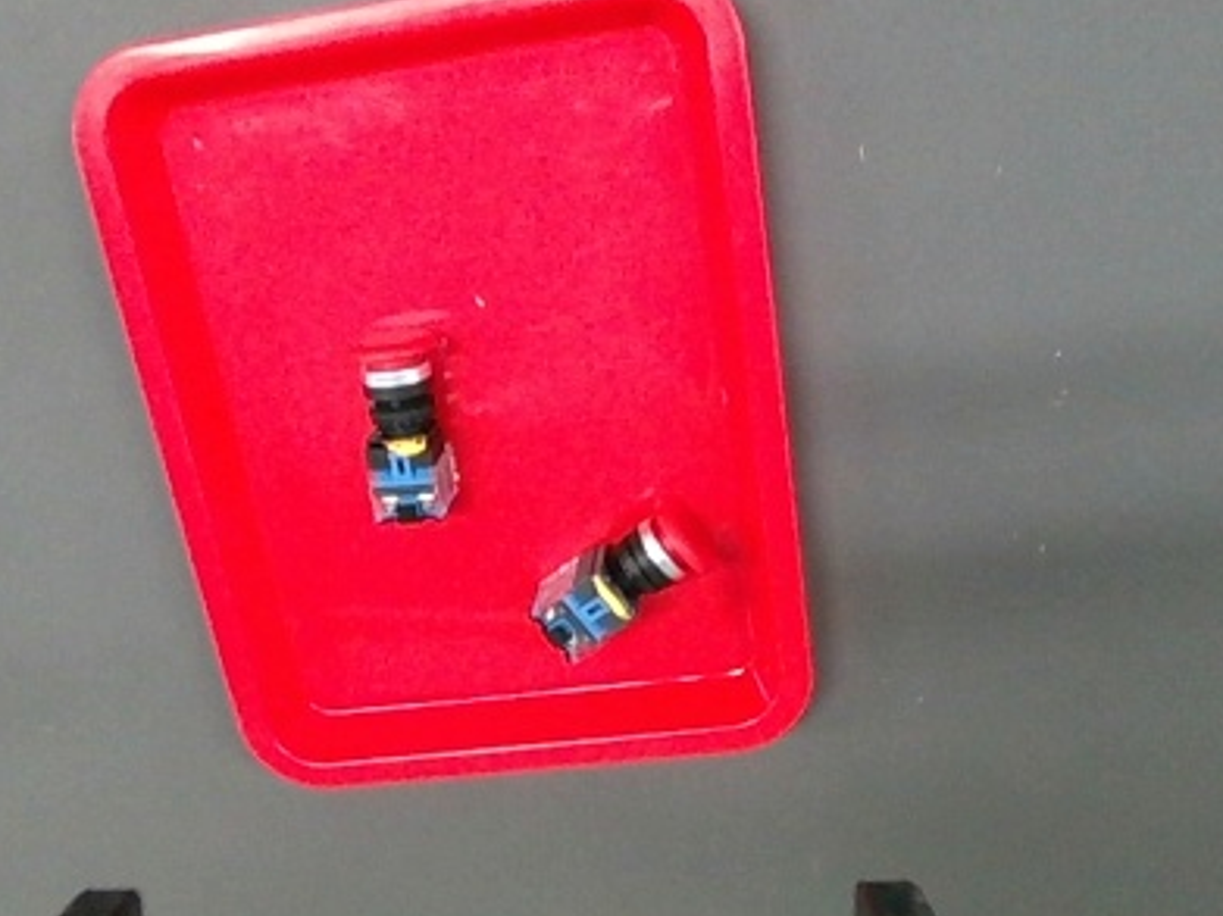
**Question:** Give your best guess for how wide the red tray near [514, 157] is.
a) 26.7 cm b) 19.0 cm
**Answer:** a

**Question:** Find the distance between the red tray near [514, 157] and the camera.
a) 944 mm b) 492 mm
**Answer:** b

